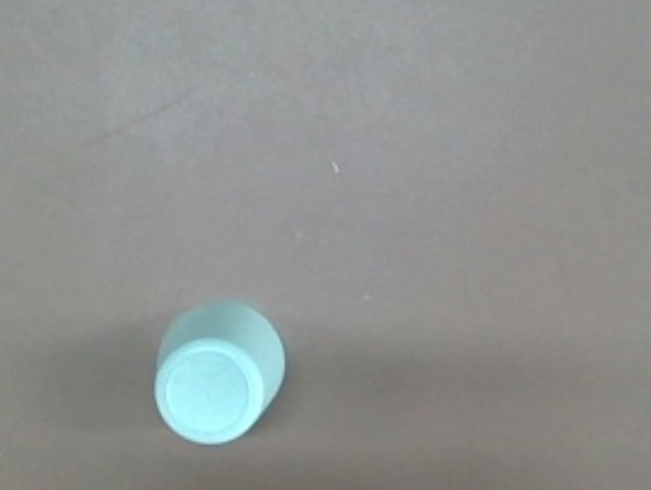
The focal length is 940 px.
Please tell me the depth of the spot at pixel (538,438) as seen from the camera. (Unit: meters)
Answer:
I'd estimate 0.574 meters.
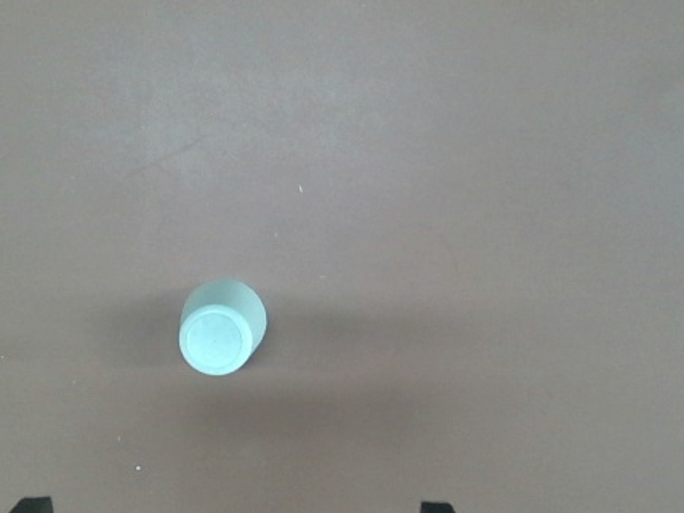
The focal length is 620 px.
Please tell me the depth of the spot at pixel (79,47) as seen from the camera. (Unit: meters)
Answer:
I'd estimate 0.514 meters.
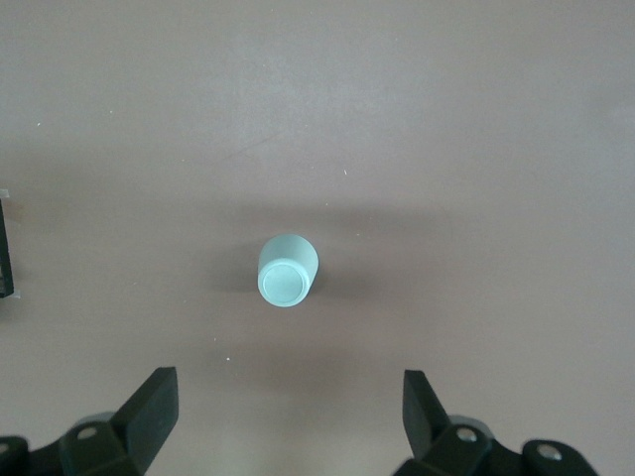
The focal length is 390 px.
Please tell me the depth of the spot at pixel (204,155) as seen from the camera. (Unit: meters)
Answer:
I'd estimate 0.465 meters.
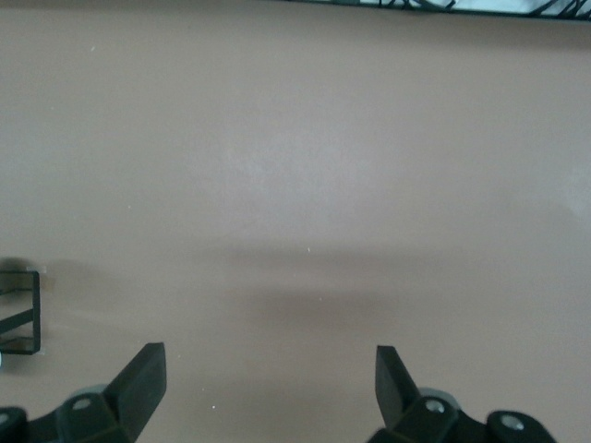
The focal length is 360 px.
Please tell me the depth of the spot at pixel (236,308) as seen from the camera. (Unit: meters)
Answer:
I'd estimate 0.565 meters.
